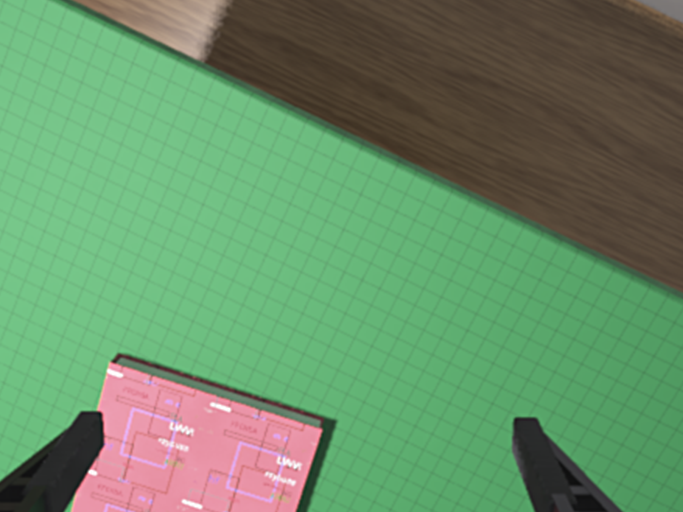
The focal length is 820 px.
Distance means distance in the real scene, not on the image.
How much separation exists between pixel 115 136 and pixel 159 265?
7.7 cm

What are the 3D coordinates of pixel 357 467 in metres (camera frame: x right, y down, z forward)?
(0.009, 0.125, 0.494)

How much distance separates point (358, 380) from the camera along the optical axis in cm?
48.0

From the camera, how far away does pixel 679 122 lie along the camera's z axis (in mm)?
1222

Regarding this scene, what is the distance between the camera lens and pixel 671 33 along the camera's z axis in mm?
1190

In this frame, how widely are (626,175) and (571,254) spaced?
85.7 cm

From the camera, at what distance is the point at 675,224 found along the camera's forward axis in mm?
1261

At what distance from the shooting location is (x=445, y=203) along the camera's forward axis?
45.1cm

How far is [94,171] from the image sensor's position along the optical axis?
0.459 m

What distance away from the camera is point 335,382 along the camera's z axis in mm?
481

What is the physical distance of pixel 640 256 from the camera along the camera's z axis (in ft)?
4.188

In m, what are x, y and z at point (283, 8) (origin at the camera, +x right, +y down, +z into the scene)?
(-0.086, -0.369, 1.215)
